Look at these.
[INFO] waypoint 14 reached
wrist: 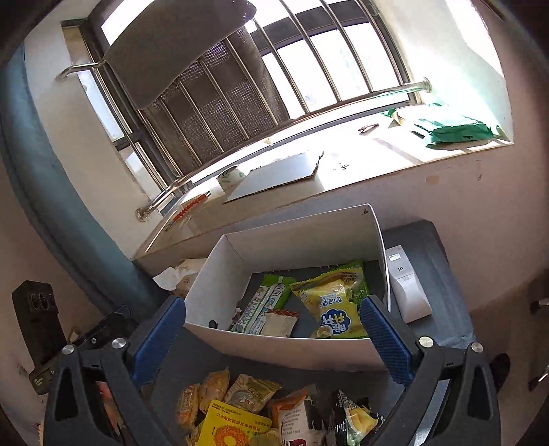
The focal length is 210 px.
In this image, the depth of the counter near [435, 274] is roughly 25.6 cm.
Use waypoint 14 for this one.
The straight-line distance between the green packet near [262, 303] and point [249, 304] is 2.8 cm.
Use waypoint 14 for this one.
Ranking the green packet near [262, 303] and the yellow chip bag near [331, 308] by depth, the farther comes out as the green packet.
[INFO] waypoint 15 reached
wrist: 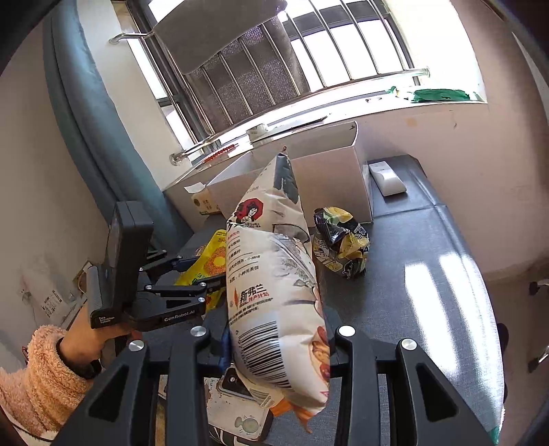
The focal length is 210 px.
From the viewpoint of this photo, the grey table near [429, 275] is 18.1 cm away.
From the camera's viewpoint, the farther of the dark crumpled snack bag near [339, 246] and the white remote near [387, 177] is the white remote.
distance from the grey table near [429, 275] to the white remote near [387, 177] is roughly 20.8 cm
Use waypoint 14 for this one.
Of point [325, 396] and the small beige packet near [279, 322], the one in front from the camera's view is point [325, 396].
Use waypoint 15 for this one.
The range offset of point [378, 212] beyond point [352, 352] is 24.0 cm.
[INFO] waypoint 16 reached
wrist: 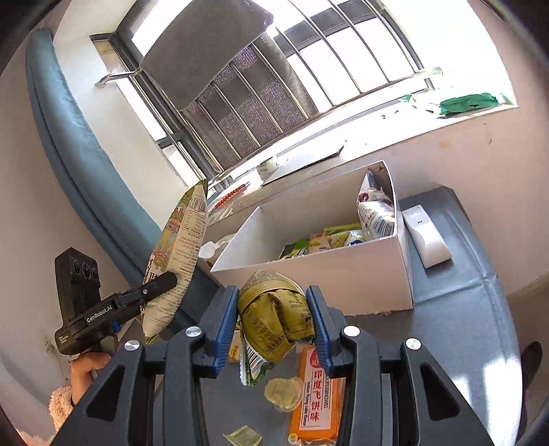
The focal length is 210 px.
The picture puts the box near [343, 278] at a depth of 21.6 cm.
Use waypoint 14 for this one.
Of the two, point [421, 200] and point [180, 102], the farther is point [180, 102].
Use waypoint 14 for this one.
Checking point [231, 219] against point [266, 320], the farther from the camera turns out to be point [231, 219].
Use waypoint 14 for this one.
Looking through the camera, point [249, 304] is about 38.9 cm away.
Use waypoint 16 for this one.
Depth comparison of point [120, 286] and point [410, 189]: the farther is point [120, 286].
